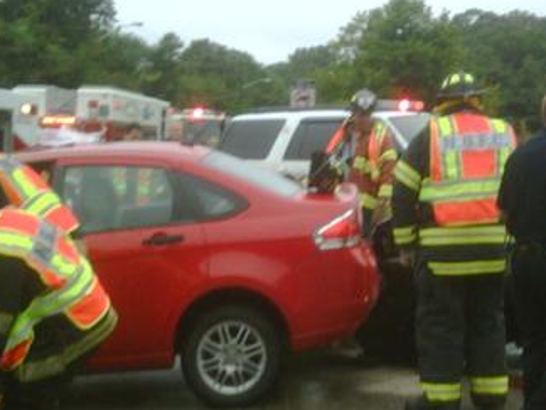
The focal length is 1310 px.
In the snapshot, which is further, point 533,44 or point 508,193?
point 533,44

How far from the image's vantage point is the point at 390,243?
8.47 m

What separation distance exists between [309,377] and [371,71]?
188ft

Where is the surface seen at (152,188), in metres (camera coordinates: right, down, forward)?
(-0.70, -0.10, 7.67)

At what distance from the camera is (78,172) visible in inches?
305

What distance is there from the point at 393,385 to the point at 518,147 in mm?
2203

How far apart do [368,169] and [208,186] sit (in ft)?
7.09

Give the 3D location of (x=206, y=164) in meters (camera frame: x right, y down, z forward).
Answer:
(-0.39, -0.24, 7.71)

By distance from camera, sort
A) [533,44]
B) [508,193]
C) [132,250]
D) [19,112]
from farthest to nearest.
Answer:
1. [533,44]
2. [19,112]
3. [132,250]
4. [508,193]

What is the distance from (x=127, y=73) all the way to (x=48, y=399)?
2809 inches

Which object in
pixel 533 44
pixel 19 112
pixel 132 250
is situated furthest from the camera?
pixel 533 44

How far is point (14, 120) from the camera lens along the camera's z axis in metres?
23.2

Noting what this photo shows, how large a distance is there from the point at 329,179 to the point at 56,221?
397 cm

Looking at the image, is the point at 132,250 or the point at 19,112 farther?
the point at 19,112

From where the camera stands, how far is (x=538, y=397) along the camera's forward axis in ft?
20.4

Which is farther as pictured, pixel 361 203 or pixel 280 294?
pixel 361 203

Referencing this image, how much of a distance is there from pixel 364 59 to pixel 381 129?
191 ft

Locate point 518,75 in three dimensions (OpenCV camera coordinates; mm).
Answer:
(9978, -5291, 52919)

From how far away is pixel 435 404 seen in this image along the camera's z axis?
710 cm

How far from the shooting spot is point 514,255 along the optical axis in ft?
20.7

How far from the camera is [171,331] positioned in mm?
7468

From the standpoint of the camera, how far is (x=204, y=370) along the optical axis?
750 cm

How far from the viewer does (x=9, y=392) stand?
5536 mm
